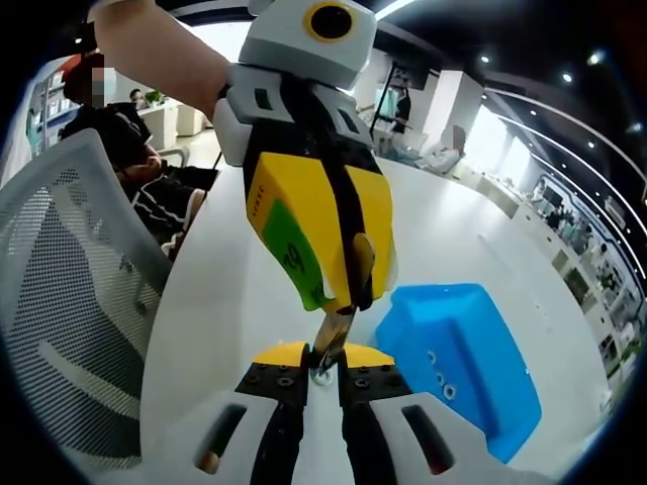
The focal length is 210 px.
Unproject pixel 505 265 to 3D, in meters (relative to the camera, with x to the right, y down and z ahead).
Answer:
(0.402, 0.038, 0.348)

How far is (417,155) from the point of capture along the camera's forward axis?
6.993ft

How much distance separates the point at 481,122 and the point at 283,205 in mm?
5105

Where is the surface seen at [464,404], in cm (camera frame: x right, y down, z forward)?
(12.2, 13.6, 11.8)

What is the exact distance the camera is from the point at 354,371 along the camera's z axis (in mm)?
79

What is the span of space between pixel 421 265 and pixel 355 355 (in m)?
0.212

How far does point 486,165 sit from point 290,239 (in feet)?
17.782

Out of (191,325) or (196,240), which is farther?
(196,240)

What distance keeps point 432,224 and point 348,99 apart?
0.340 meters

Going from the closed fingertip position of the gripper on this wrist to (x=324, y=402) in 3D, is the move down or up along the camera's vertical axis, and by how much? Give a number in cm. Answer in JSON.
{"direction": "down", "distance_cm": 4.3}

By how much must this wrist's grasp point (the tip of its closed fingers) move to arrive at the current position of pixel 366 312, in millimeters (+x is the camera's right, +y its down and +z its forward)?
(34, -2, 64)

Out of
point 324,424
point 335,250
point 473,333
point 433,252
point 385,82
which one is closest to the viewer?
point 335,250

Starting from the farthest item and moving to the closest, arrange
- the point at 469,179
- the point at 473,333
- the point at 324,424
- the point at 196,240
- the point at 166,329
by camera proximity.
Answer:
the point at 469,179 > the point at 196,240 > the point at 473,333 > the point at 166,329 > the point at 324,424

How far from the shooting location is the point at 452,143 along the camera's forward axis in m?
1.610

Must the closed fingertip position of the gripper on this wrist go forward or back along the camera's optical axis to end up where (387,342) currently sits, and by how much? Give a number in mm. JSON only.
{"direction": "forward", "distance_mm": 26}

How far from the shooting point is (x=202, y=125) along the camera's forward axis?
3255 mm

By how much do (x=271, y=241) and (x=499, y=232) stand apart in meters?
0.711

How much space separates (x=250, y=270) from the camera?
196 mm

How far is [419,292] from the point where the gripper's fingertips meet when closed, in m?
0.078

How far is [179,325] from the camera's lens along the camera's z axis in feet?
0.435

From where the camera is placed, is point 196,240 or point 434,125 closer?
point 196,240

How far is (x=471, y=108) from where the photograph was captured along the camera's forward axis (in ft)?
9.052

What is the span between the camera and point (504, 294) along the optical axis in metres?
0.264

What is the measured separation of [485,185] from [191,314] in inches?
126.01

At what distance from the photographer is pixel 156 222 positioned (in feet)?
1.773

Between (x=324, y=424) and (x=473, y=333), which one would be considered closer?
(x=324, y=424)

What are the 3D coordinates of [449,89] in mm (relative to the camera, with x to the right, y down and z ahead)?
(2332, -2977, 2654)
